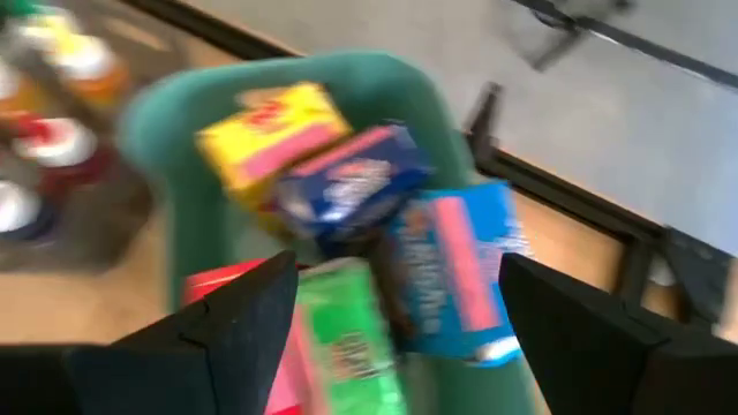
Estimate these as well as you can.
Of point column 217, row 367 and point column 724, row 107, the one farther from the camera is point column 724, row 107.
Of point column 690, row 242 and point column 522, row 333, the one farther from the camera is point column 690, row 242.
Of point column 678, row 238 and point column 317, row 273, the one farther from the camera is point column 678, row 238.
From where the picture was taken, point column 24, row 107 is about 0.261 metres away.
